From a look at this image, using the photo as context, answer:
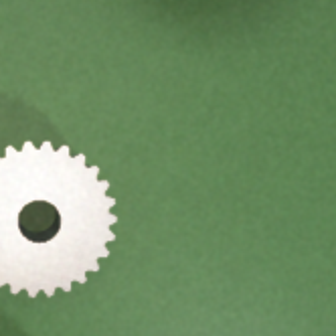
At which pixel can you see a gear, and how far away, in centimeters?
[27, 185], 10.3 centimeters

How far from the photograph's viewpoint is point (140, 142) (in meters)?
0.132

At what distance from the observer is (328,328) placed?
155 mm

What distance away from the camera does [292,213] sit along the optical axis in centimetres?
14.9

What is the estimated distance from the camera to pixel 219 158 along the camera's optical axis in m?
0.140

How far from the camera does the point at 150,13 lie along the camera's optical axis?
13.2cm

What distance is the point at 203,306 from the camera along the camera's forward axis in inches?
5.51

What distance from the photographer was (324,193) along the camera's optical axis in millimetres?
152

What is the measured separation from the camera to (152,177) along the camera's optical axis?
133 mm

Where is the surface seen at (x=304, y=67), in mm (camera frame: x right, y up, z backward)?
(38, 29, -148)
